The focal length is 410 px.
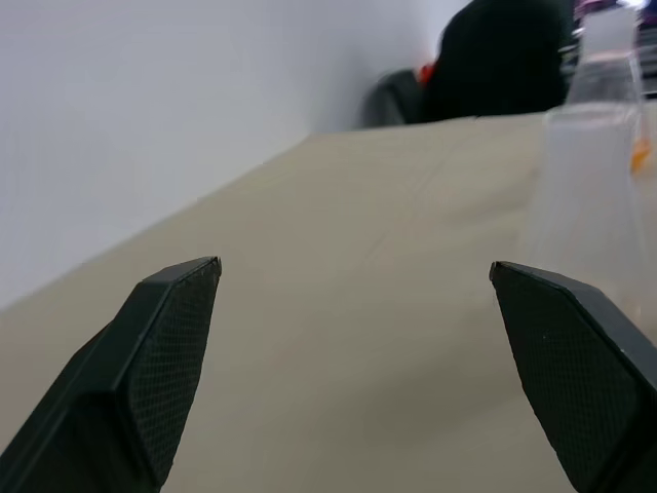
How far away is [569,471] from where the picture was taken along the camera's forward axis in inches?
2.81

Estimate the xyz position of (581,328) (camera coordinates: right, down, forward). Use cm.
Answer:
(4.3, 1.4, 6.8)

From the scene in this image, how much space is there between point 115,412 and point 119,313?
0.057 ft

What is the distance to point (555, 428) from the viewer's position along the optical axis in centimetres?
7.5

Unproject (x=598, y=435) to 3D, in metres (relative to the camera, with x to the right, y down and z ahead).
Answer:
(0.044, 0.031, 0.064)

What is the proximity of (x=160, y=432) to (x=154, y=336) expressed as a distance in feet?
0.054

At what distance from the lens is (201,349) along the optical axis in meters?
0.087

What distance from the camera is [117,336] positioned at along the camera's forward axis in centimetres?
6.3

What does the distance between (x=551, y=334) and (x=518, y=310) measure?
0.014 m

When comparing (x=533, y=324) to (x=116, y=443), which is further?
(x=533, y=324)

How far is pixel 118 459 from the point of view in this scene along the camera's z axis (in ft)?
0.197

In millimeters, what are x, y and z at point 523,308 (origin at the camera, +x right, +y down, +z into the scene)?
(42, 13, 87)

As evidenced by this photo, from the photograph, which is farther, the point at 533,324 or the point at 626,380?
the point at 533,324

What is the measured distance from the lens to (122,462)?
61mm

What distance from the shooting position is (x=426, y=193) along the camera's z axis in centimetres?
53.3

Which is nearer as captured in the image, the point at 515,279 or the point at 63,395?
the point at 63,395

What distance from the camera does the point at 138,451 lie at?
62 mm

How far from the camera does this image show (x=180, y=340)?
7.5cm

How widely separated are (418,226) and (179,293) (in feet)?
1.312

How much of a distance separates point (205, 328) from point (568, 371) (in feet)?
0.240

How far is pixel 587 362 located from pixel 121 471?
7.6 cm
